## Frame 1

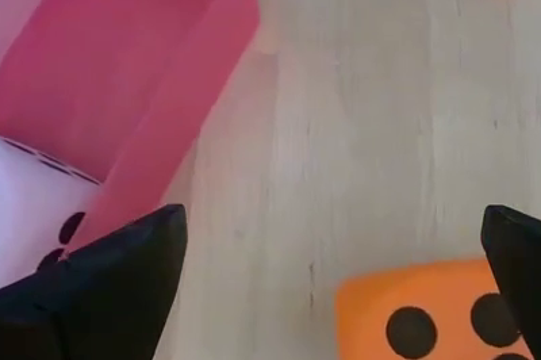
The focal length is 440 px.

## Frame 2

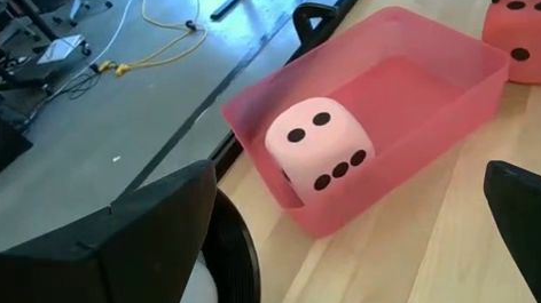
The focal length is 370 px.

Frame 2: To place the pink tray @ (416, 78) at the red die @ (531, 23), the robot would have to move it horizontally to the right in the image.
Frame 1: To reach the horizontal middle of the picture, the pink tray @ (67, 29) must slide right.
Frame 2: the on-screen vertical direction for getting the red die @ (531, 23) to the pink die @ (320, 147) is down
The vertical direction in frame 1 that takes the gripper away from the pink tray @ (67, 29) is down.
